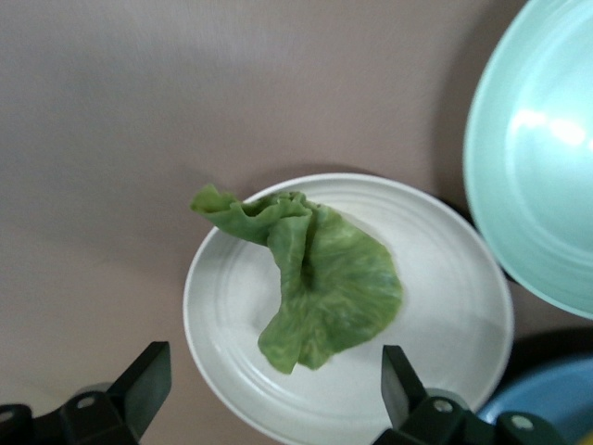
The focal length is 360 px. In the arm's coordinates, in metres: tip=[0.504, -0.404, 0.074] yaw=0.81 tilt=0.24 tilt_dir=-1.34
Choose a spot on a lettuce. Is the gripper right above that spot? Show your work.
Lettuce: pixel (324, 278)
Where the gripper would land: (293, 305)
Error right in the image: about 0.018 m
Error up in the image: about 0.013 m
Image right, in the arm's axes = (cos(yaw), sin(yaw)) = (cos(0.81), sin(0.81)) = (0.689, 0.724)
Image up, in the arm's axes = (-sin(yaw), cos(yaw)) = (-0.724, 0.689)
Move = error right * image right + error up * image up = 0.018 * (0.689, 0.724) + 0.013 * (-0.724, 0.689) = (0.003, 0.022) m
Goal = tip + move = (0.504, -0.404) + (0.003, 0.022) = (0.507, -0.382) m
Length of the move = sqrt(0.003^2 + 0.022^2) = 0.022 m
Lined up (within 0.02 m)? 0.022 >= 0.02, so no
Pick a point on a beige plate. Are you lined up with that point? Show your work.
Beige plate: pixel (446, 306)
Where the gripper would land: (293, 305)
Error right in the image: about 0.092 m
Error up in the image: about -0.005 m
Image right, in the arm's axes = (cos(yaw), sin(yaw)) = (cos(0.81), sin(0.81)) = (0.689, 0.724)
Image up, in the arm's axes = (-sin(yaw), cos(yaw)) = (-0.724, 0.689)
Move = error right * image right + error up * image up = 0.092 * (0.689, 0.724) + (-0.005) * (-0.724, 0.689) = (0.067, 0.063) m
Goal = tip + move = (0.504, -0.404) + (0.067, 0.063) = (0.571, -0.341) m
Length of the move = sqrt(0.067^2 + 0.063^2) = 0.092 m
Lined up (within 0.02 m)? 0.092 >= 0.02, so no
